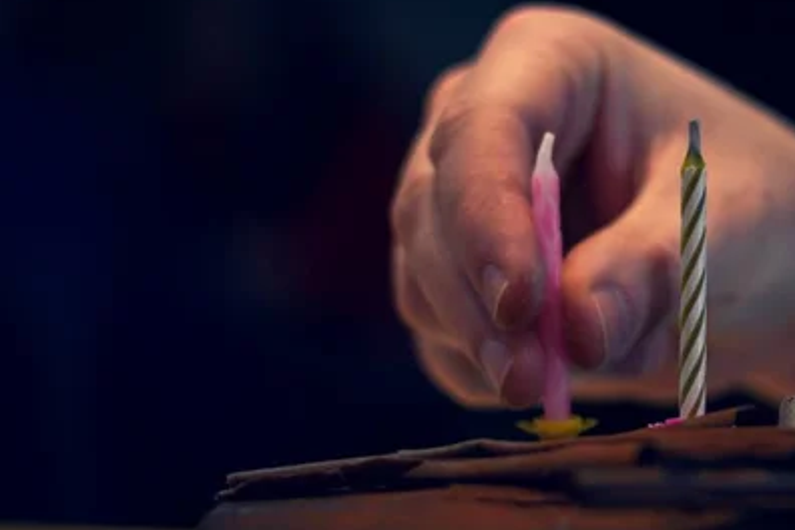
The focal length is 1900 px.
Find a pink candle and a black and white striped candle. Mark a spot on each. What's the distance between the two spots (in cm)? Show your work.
Pink candle: at (551, 280), depth ≈ 38.6 cm
Black and white striped candle: at (693, 284), depth ≈ 36.6 cm
Difference in the image plane ≈ 2.8 cm
Depth difference = 38.6 - 36.6 = 2.0 cm
Straight-line distance = √(difference in the image plane² + depth difference²) = √(2.8² + 2.0²) = 3.4 cm
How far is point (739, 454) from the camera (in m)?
0.316
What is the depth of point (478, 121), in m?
0.439
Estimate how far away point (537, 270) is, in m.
0.380
